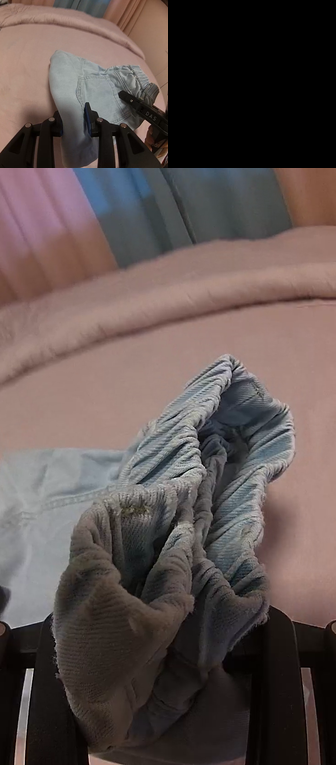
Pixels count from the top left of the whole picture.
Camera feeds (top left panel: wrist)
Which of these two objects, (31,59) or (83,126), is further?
(31,59)

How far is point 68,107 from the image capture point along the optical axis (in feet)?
0.330

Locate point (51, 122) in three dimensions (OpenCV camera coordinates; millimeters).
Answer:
(-31, 38, 67)

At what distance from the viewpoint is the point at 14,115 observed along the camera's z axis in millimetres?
95

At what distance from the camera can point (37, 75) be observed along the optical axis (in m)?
0.163

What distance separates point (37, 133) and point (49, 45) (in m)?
0.280

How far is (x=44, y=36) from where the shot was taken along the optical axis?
274 millimetres

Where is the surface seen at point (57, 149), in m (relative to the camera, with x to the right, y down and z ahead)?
(-0.041, 0.113, 0.095)

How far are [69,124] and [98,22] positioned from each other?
3.146ft

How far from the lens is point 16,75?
139 mm

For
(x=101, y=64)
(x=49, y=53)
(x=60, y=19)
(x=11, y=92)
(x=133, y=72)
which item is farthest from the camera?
(x=60, y=19)

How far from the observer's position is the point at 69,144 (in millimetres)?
75

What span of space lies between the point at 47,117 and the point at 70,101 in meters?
0.062

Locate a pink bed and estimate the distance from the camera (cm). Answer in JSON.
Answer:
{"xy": [11, 77], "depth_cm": 13.1}

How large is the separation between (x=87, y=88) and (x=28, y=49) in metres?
0.230

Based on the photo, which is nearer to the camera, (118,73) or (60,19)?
(118,73)

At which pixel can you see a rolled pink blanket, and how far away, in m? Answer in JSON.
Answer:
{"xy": [50, 19], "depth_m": 0.359}

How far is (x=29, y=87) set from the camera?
140 millimetres

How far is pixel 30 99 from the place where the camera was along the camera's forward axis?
0.421ft
